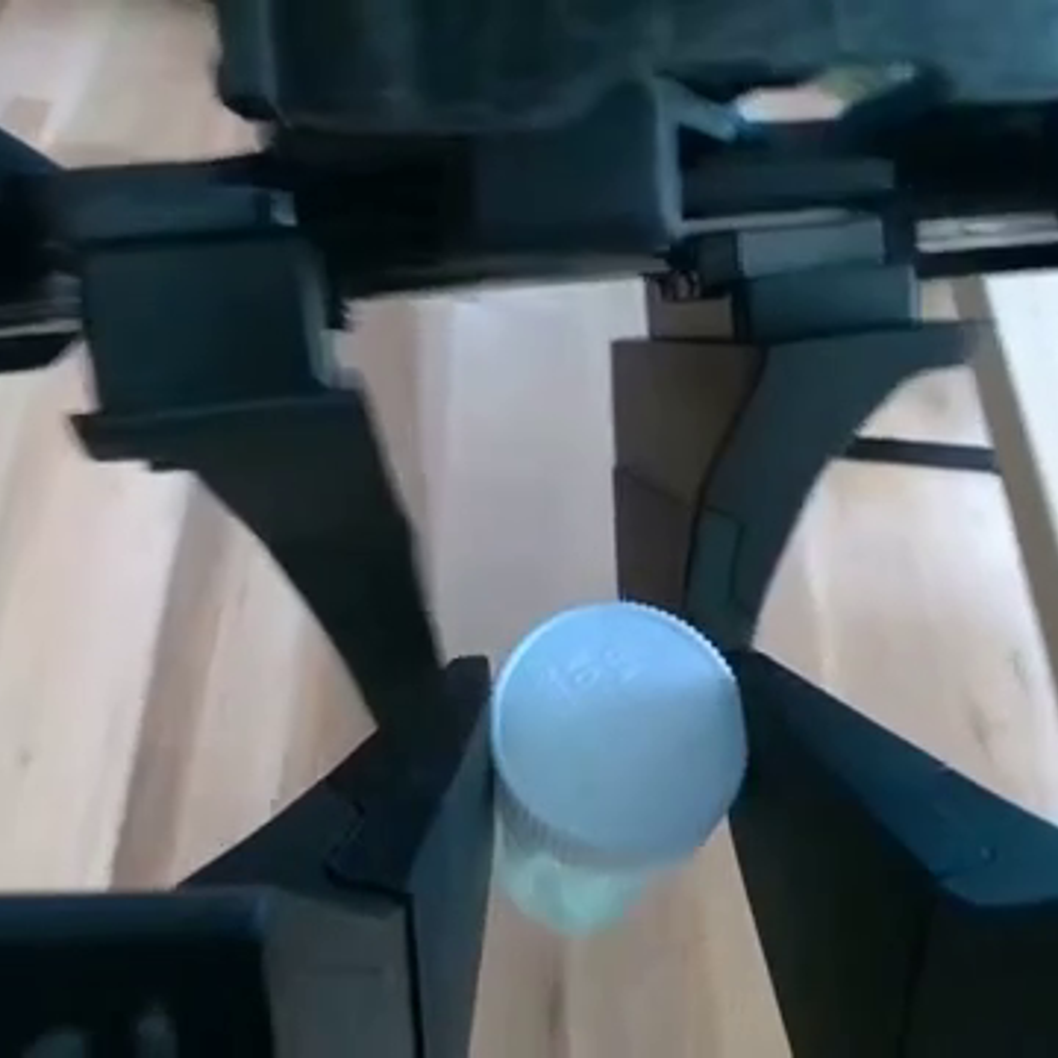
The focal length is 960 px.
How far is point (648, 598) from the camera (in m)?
0.156
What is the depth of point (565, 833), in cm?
8.8
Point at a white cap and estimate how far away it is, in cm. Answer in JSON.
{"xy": [618, 736], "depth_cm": 9.2}
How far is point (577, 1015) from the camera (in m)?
0.271
